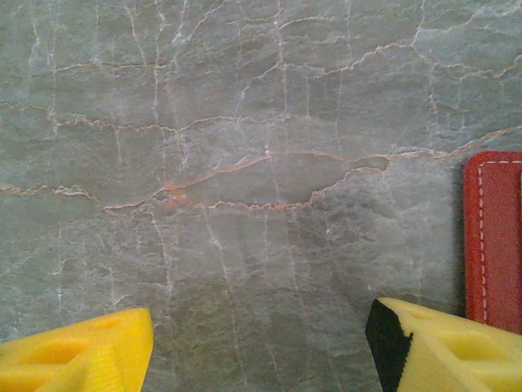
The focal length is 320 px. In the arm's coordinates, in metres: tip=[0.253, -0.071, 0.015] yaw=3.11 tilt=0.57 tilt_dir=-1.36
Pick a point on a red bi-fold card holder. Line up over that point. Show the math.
Red bi-fold card holder: at (492, 171)
Where the gripper would land: (265, 309)
Error right in the image ≈ 0.065 m
Error up in the image ≈ 0.039 m
Image right, in the arm's axes = (cos(yaw), sin(yaw)) = (cos(3.11), sin(3.11)) = (-1.000, 0.032)
Image up, in the arm's axes = (-sin(yaw), cos(yaw)) = (-0.032, -1.000)
Move = error right × image right + error up × image up = 0.065 × (-1.000, 0.032) + 0.039 × (-0.032, -1.000) = (-0.066, -0.037) m
Goal = tip + move = (0.253, -0.071) + (-0.066, -0.037) = (0.187, -0.108) m
Length of the move = √((-0.066)² + (-0.037)²) = 0.076 m
Lined up before the move (within 0.02 m)? 0.076 ≥ 0.02, so no
